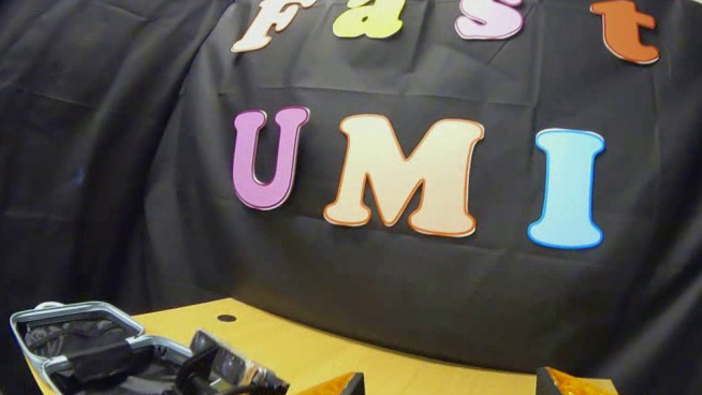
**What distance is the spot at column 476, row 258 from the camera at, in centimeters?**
It's about 73.7 cm away.

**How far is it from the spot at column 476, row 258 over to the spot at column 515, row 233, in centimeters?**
My estimate is 11.3 cm.

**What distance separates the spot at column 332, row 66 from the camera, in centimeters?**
Around 97.1 cm.

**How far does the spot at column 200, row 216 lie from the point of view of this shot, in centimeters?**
It's 110.0 cm away.

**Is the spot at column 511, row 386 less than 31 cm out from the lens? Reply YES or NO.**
NO

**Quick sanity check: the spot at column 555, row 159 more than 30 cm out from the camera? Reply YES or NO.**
YES

